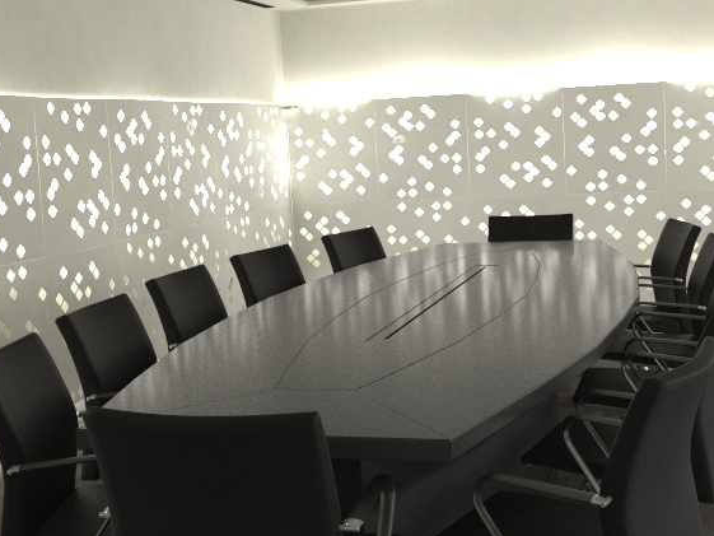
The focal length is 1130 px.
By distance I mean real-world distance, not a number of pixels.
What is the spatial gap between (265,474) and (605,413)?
3063 millimetres

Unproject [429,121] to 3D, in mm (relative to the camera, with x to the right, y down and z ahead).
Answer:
(456, -922, 7090)

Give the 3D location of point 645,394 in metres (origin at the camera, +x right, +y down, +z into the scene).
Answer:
(0.49, 0.21, 1.90)

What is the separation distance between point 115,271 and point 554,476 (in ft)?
7.86

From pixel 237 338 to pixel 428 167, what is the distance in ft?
14.3

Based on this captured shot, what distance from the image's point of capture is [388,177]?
723 cm

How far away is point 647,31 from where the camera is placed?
6.80 metres

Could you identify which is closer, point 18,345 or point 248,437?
point 248,437

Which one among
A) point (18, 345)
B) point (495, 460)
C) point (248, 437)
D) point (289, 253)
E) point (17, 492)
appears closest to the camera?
point (248, 437)

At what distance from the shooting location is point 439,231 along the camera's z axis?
7180 millimetres

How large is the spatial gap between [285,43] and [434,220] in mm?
1552

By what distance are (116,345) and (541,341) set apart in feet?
3.97

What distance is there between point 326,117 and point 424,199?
0.87 m

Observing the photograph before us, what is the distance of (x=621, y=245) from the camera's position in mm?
6864

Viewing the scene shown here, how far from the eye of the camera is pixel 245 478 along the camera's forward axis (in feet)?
6.03

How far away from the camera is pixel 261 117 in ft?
22.9

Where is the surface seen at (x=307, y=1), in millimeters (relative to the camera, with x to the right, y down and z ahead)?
(-326, -1747, 7375)

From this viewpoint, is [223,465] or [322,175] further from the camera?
[322,175]

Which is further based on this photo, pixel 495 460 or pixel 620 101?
pixel 620 101

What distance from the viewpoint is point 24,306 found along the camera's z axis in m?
4.47

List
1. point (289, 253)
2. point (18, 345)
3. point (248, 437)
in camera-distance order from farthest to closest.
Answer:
point (289, 253) > point (18, 345) > point (248, 437)

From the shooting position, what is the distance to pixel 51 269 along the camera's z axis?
4.64 m

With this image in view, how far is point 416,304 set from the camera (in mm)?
3493
